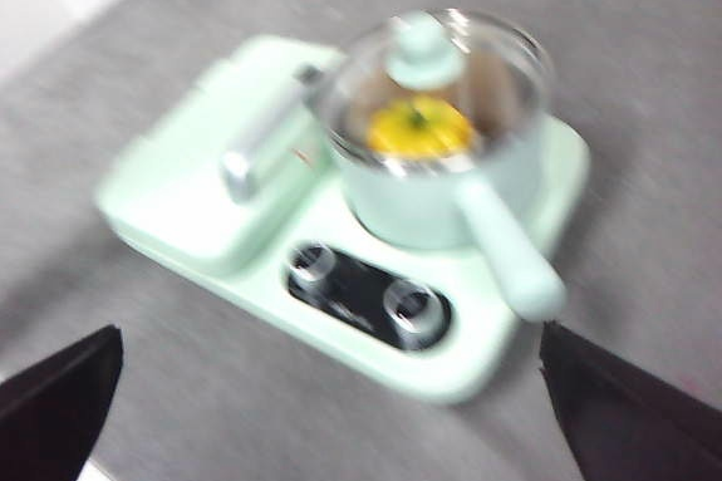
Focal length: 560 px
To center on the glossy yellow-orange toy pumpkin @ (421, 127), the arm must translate right.
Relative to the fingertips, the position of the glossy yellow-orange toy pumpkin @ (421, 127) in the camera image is higher.
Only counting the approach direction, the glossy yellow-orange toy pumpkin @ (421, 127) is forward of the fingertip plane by 30.9 centimeters.
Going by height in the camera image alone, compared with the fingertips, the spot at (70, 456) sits lower.
